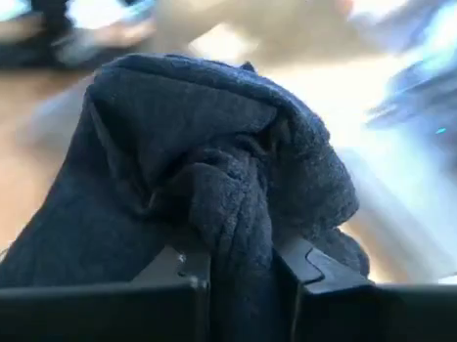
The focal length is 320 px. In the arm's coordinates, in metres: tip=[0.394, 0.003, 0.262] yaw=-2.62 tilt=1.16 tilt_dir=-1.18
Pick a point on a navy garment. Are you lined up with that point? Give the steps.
Navy garment: at (228, 220)
Spot straight below the gripper: (240, 220)
Gap right in the picture ≈ -0.012 m
Gap up in the picture ≈ -0.016 m
Picture right, in the arm's axes = (cos(yaw), sin(yaw)) = (cos(-2.62), sin(-2.62)) = (-0.867, -0.498)
Picture up, in the arm's axes = (-sin(yaw), cos(yaw)) = (0.498, -0.867)
Move = gap right · picture right + gap up · picture up = -0.012 · (-0.867, -0.498) + (-0.016) · (0.498, -0.867) = (0.002, 0.020) m
New position = tip + move = (0.394, 0.003) + (0.002, 0.020) = (0.396, 0.023) m
Distance to move = √(0.002² + 0.020²) = 0.02010 m
Lined up (within 0.02 m)? 0.02010 ≥ 0.02, so no
